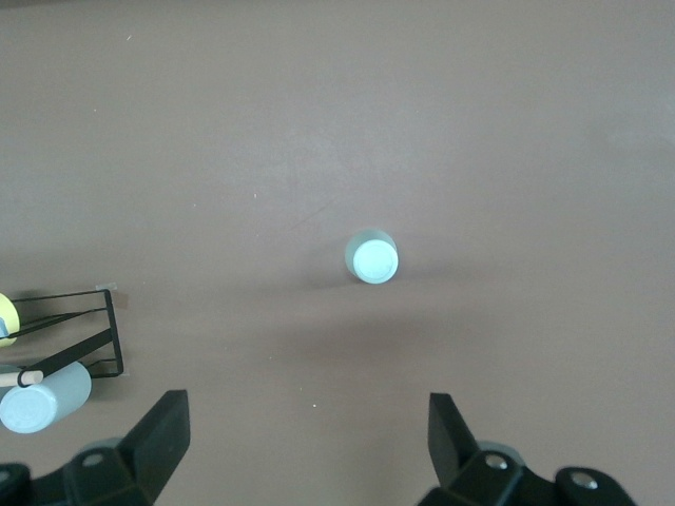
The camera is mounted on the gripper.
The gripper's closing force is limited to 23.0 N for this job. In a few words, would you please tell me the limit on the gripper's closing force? 23.0 N
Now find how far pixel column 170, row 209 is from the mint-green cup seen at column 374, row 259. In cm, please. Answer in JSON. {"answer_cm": 30.8}
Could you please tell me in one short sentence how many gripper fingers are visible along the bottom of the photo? There are two gripper fingers visible.
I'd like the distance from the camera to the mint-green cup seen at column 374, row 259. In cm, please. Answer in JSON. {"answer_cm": 50.4}
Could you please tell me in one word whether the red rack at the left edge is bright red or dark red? Black
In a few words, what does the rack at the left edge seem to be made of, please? Thin metal wire
